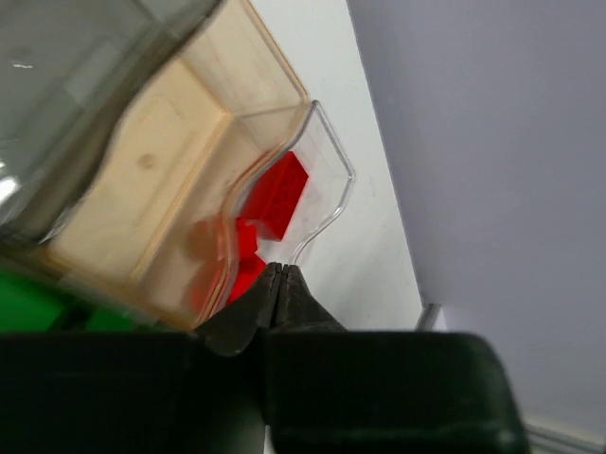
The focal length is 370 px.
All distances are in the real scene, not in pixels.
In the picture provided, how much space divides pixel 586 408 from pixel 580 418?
3.5cm

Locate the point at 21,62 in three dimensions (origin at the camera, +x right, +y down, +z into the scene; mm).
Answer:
(-127, -78, 170)

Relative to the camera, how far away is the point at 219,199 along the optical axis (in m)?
0.265

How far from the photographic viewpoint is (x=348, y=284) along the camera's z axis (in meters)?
0.415

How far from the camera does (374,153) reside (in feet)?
1.487

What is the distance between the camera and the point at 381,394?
3.0 cm

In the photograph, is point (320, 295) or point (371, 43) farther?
point (371, 43)

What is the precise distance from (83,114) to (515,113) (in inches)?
17.54

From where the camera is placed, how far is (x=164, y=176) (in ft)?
0.759

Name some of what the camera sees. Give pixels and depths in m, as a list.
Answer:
- tray (189, 132): 0.245 m
- red bricks (279, 194): 0.280 m

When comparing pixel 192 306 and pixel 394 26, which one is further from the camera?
pixel 394 26

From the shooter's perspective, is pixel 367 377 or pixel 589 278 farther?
pixel 589 278

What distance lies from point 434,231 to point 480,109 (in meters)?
0.202

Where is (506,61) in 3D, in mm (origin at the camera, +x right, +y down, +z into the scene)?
(232, -187, 406)

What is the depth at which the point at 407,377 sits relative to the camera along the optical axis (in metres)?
0.031

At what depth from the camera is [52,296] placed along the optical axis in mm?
148

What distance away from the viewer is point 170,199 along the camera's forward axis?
0.235m
